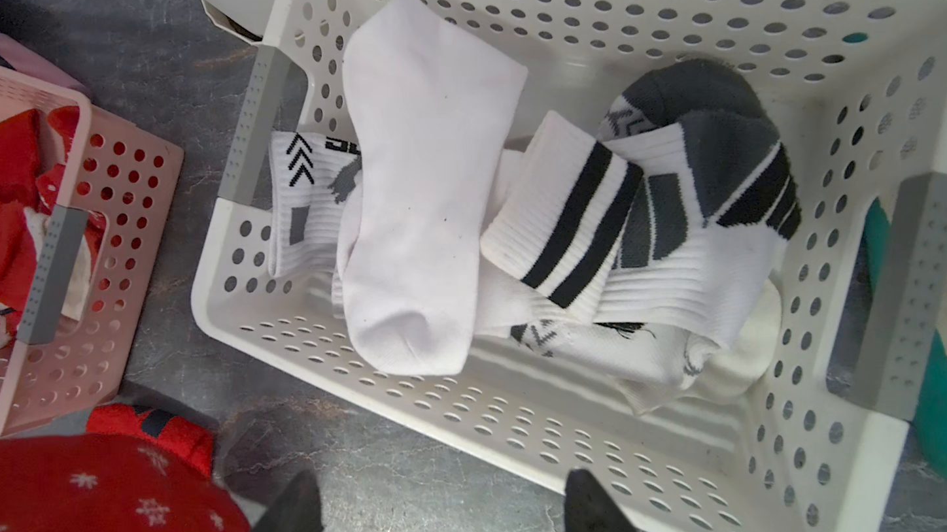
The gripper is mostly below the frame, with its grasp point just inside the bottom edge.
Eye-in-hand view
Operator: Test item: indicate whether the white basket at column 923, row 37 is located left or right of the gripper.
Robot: Right.
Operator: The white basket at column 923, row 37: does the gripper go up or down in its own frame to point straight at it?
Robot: Up.
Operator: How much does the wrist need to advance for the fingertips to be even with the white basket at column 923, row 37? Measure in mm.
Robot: Roughly 120mm.
